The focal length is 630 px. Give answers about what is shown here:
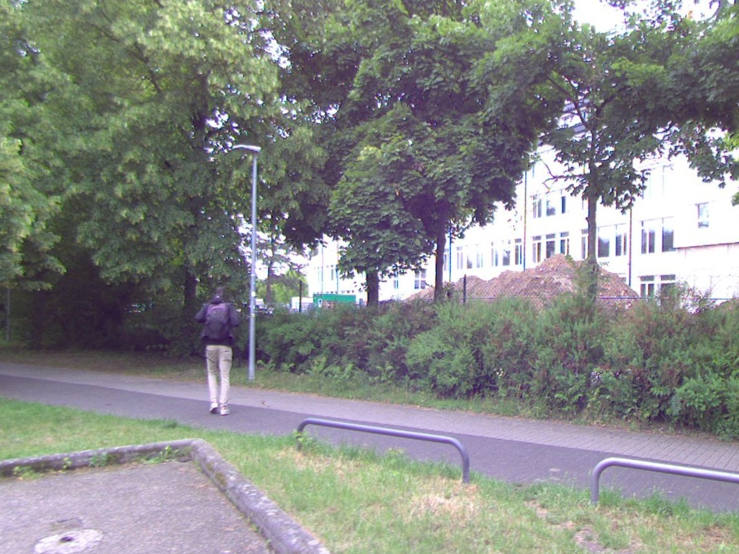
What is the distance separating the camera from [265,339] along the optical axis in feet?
47.6

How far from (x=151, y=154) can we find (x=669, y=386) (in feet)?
38.1

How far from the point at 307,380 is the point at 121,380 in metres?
3.58

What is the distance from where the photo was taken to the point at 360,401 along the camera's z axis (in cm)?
985

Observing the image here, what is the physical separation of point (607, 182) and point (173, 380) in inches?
348

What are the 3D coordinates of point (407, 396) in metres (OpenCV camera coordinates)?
(0.64, 1.90, 10.22)

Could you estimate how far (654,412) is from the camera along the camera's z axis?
845 centimetres

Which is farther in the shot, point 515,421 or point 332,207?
point 332,207

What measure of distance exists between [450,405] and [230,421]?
11.0 feet

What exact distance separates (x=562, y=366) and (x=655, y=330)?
1.42 metres

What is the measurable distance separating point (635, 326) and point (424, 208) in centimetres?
1045

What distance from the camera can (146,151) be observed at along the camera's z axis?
46.3 feet

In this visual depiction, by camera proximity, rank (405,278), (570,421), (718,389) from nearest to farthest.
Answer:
(718,389) → (570,421) → (405,278)

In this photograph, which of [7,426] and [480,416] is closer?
[7,426]

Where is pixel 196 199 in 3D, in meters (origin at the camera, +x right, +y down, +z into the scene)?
(-4.07, -1.75, 15.59)

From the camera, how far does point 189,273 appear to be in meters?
17.1

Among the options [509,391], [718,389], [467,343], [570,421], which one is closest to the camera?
[718,389]

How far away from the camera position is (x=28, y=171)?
45.1 ft

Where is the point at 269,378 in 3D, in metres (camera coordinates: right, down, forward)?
(-1.90, 1.90, 12.26)

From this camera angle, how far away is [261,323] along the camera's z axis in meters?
15.4

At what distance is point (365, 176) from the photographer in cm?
1243

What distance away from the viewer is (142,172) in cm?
1366
